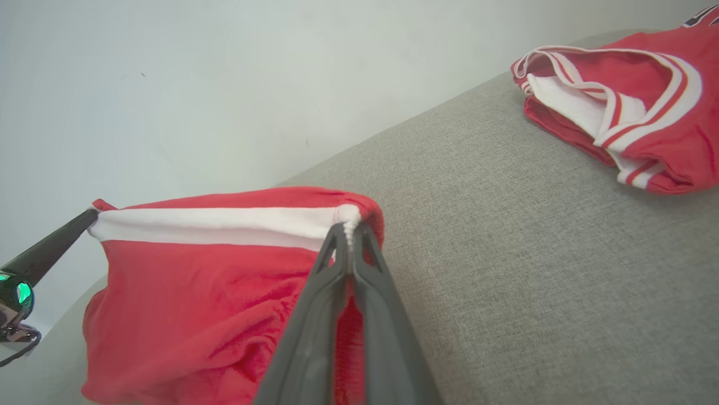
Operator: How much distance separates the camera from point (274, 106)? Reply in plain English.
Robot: The depth of point (274, 106) is 52.6 cm.
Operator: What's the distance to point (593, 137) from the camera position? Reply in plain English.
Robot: From the lens, point (593, 137) is about 16.4 cm away.
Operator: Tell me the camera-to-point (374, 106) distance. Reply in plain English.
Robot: Looking through the camera, point (374, 106) is about 53.0 cm away.
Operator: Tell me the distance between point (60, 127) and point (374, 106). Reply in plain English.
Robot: Measured point to point, point (60, 127) and point (374, 106) are 64.3 cm apart.
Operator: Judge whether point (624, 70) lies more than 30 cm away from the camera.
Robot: no
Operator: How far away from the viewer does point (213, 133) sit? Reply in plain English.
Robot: The distance between the lens and point (213, 133) is 55.1 cm.
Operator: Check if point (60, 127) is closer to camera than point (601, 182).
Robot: no
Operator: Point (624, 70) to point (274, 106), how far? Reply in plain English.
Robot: Between point (624, 70) and point (274, 106), the distance is 50.4 cm.
